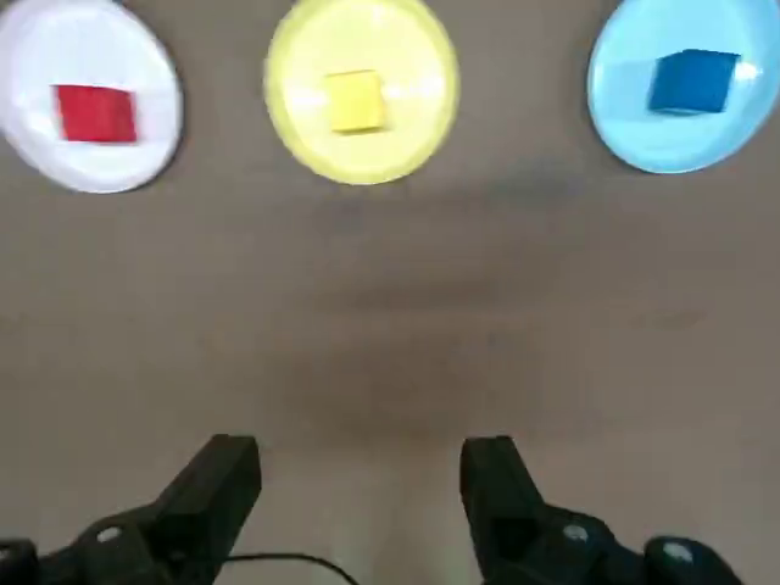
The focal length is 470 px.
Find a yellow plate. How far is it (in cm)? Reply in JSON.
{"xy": [294, 102], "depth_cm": 47.3}
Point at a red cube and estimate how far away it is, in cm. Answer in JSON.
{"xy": [96, 112], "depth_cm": 43.9}
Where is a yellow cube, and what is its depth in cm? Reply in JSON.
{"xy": [355, 100], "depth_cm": 43.0}
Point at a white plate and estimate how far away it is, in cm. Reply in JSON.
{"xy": [35, 72], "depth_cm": 46.5}
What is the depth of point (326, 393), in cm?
58.5
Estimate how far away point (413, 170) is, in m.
0.50
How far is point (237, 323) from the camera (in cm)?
55.6
